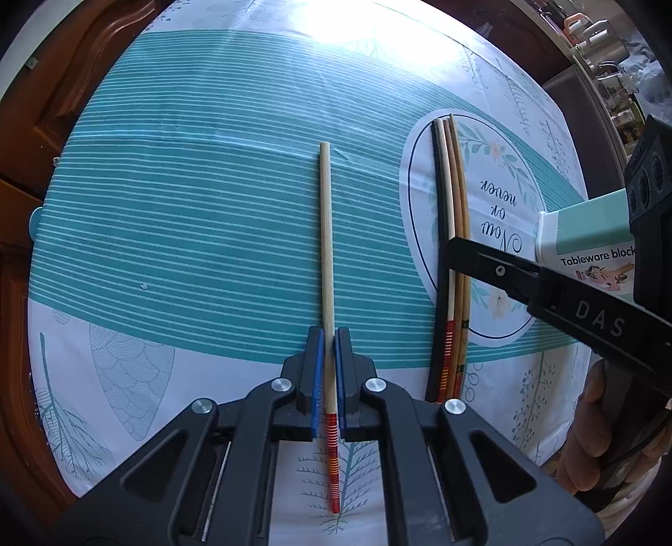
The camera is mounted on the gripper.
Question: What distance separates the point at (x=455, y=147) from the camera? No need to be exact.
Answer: Maybe 16 cm.

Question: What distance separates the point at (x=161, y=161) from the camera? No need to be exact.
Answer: Maybe 11 cm.

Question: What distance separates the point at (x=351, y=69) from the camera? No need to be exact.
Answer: Maybe 15 cm.

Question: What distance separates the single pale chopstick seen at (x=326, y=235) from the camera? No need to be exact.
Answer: Maybe 13 cm.

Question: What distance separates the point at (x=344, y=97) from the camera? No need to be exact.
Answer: Maybe 15 cm.

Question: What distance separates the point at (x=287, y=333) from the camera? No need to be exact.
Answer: Maybe 12 cm.

